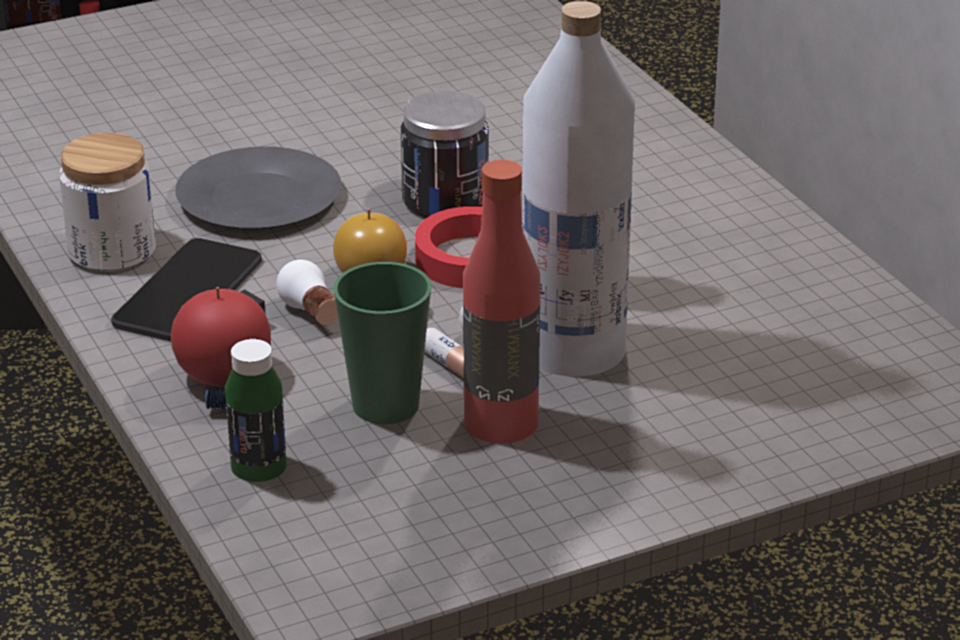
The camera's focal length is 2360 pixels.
From the camera, how far is the bulb at (307,291)?
[1] 12.1 feet
[2] 6.6 feet
=> 2
What's the length of the vector from the cup at (383,337) to the bulb at (307,291)?
[1] 2.5 feet
[2] 0.6 feet
[3] 5.0 feet
[4] 1.2 feet
=> 2
So is the plate at (258,187) further from the camera than 3.6 feet, would you say?
[1] Yes
[2] No
=> 1
